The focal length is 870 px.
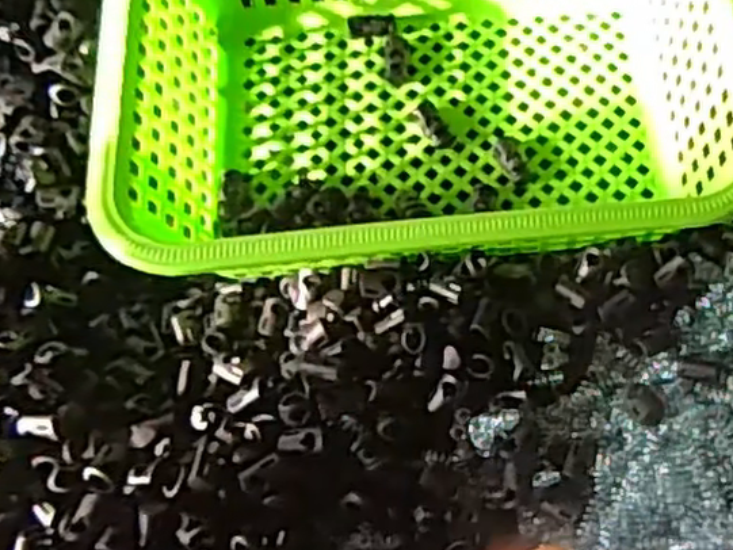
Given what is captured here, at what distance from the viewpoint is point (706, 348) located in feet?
1.28

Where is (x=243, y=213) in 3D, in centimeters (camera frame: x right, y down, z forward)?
(-6.0, -3.1, 47.5)

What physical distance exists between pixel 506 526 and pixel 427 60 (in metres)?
0.27

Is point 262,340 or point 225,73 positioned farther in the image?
point 225,73

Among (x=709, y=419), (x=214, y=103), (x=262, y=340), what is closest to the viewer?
(x=709, y=419)

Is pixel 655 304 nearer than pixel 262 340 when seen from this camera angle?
Yes

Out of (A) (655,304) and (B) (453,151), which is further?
(B) (453,151)

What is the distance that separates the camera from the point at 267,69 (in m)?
0.52

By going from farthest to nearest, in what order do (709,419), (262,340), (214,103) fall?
(214,103), (262,340), (709,419)

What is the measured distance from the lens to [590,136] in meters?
0.47

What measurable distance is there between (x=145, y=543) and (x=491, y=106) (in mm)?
281

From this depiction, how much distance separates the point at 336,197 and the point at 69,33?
16.6cm

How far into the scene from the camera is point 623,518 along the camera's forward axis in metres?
0.36

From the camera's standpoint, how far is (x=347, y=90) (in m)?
0.51

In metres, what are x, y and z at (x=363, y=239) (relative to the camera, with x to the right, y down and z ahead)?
(0.000, -0.017, 0.433)

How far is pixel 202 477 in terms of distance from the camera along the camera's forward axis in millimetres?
382

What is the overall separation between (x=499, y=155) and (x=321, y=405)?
0.558 ft

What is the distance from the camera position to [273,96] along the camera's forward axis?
1.683 feet

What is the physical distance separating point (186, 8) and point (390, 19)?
0.356ft

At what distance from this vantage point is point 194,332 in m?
0.45

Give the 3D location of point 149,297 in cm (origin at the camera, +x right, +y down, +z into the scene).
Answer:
(-10.5, 1.2, 47.4)

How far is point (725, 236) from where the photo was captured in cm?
40.7

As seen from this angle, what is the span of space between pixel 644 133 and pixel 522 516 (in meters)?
0.22
